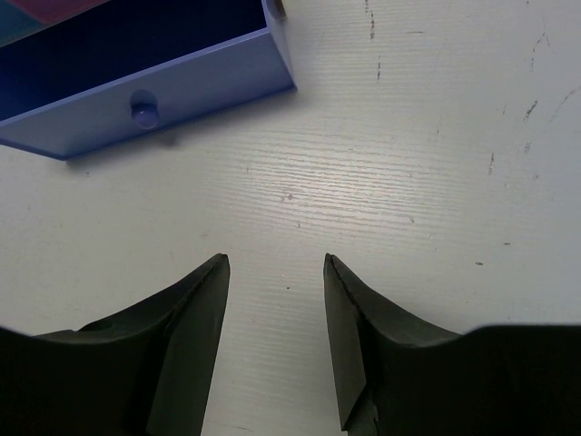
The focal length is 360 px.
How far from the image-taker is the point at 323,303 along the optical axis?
25.9cm

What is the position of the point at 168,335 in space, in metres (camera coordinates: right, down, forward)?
(-0.026, 0.024, 0.076)

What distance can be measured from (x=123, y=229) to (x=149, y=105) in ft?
0.359

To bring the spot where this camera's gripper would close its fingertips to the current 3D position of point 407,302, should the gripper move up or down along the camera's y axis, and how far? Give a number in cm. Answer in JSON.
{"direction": "down", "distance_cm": 3.8}

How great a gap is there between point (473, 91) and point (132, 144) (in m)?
0.274

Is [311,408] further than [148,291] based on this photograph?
No

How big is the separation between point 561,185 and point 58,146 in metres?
0.376

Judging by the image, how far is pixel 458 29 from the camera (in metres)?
0.252

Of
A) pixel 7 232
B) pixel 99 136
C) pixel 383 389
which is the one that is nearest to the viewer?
pixel 383 389

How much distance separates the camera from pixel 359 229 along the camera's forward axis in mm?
257

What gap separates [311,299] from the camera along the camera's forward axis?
26.1 cm

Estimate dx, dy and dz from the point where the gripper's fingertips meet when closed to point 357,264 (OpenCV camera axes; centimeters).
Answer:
(5.4, 1.3, 10.6)

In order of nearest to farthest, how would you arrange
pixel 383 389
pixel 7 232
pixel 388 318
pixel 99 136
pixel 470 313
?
1. pixel 383 389
2. pixel 388 318
3. pixel 470 313
4. pixel 99 136
5. pixel 7 232

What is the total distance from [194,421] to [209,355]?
0.020 meters

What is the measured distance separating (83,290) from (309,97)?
252 mm

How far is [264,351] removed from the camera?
266mm

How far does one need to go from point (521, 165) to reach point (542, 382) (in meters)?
0.250

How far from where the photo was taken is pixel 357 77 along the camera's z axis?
266 millimetres

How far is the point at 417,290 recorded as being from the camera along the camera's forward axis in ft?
0.803

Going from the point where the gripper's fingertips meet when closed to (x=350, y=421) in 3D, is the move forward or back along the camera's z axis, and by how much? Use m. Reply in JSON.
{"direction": "back", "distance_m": 0.062}

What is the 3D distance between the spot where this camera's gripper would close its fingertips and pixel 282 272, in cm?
12.0

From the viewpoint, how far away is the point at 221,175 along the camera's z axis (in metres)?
0.286

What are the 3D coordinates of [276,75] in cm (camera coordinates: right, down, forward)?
(-1.0, -10.5, 25.3)

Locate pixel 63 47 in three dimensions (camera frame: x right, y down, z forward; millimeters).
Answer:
(-212, -164, 327)

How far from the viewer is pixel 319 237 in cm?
26.4

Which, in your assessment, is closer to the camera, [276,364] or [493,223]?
[493,223]

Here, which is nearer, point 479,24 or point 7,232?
point 479,24
